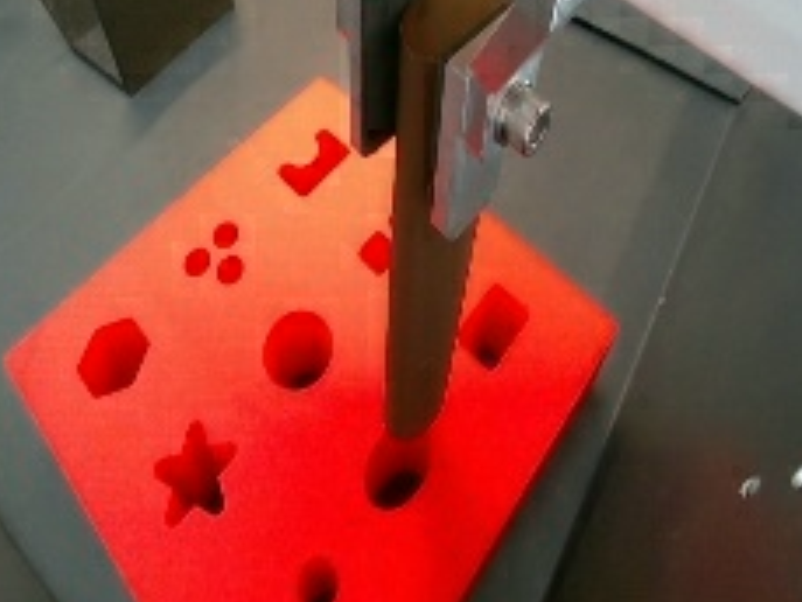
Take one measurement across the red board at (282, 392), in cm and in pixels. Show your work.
Actual size ≈ 22.6 cm
Endpoints: (134, 244), (471, 581)
Size in pixels = sqrt((471 - 134)^2 + (581 - 244)^2) = 477 px
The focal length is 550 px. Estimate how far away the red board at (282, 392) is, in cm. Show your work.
Distance = focal length * actual size / size in pixels = 550 * 22.6 / 477 = 26.1 cm
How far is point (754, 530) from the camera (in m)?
0.17
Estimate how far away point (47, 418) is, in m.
0.27
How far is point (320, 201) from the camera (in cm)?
32.7
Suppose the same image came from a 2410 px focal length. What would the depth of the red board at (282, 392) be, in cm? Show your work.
Distance = focal length * actual size / size in pixels = 2410 * 22.6 / 477 = 114.2 cm
